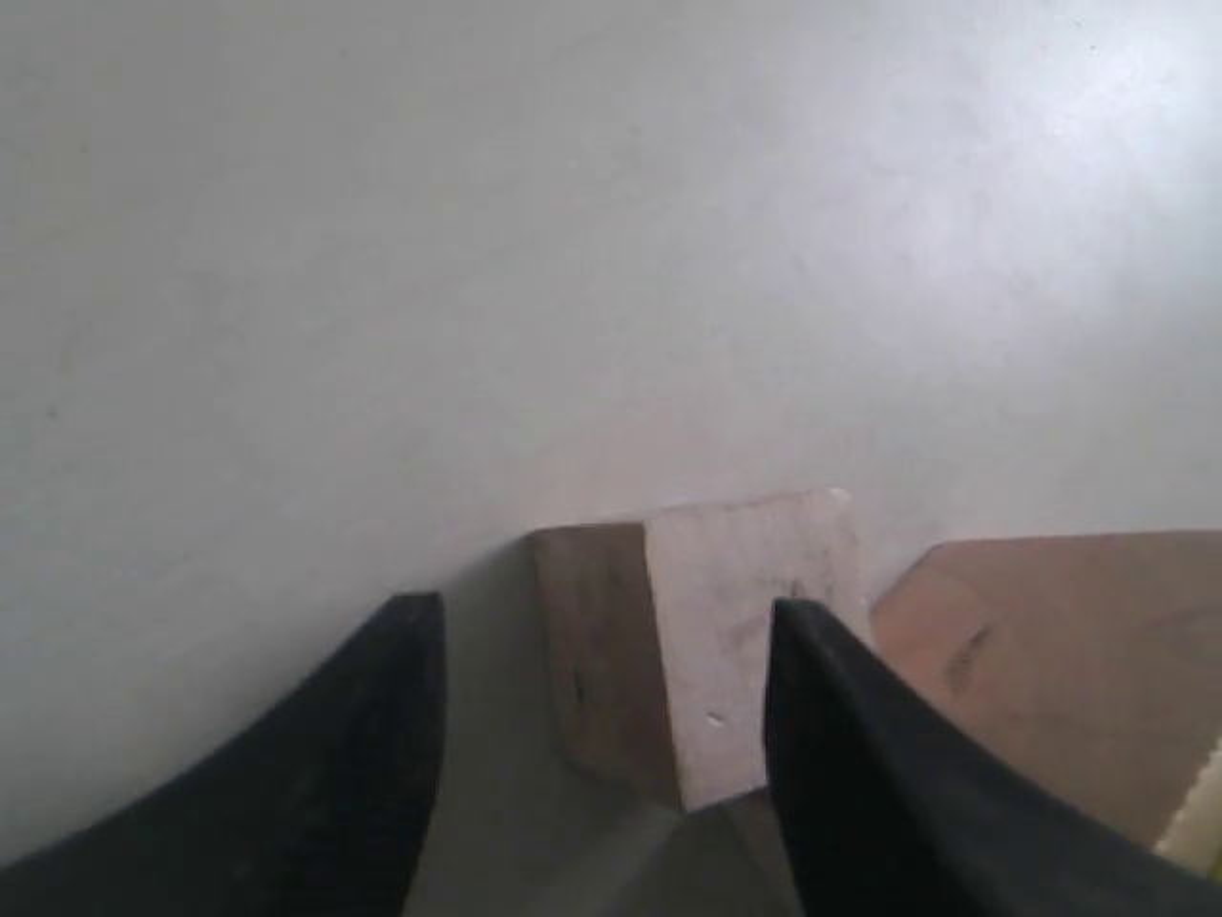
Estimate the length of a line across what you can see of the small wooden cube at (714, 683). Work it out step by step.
True size ≈ 3.9 cm
Endpoints: (689, 508), (731, 797)
Apparent size = √((731 - 689)² + (797 - 508)²) = 292 px
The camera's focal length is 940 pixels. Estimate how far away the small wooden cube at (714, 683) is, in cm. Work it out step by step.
Distance from the camera = focal length · true size / apparent size = 940 · 3.9 / 292 = 12.6 cm
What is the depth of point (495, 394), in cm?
16.6
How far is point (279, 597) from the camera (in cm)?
14.4
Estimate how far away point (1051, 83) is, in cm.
25.7
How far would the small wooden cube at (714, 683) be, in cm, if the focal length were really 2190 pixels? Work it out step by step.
Distance from the camera = focal length · true size / apparent size = 2190 · 3.9 / 292 = 29.2 cm
